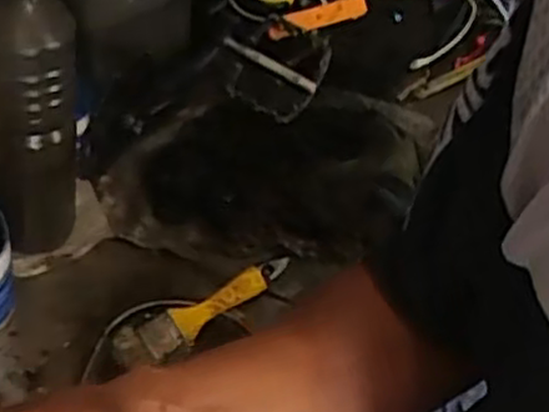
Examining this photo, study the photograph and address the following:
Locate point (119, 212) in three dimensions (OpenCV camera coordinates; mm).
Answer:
(-152, 6, 765)

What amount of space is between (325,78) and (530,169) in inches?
22.97

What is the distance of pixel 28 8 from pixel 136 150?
10.29 inches

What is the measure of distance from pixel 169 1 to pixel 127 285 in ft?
0.885

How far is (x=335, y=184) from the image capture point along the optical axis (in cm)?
74.2

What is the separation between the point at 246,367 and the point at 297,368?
29 mm

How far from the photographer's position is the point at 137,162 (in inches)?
31.87

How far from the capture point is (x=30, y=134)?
0.610m

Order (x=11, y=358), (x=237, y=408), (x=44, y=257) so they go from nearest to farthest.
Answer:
(x=237, y=408) → (x=11, y=358) → (x=44, y=257)

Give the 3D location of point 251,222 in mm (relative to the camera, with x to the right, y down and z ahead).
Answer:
(-23, 17, 750)

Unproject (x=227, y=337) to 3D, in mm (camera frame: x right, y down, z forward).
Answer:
(-40, 113, 671)

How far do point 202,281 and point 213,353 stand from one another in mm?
337

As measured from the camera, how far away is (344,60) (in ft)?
2.873

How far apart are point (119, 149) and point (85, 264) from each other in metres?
0.159

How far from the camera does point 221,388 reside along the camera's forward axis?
14.66 inches

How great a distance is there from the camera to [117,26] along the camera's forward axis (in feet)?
2.457

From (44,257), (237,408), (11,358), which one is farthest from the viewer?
(44,257)

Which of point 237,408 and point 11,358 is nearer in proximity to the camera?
point 237,408

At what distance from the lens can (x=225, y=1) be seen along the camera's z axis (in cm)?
90.2

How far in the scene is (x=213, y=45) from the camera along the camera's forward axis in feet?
2.743

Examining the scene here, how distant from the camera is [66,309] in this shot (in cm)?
67.8
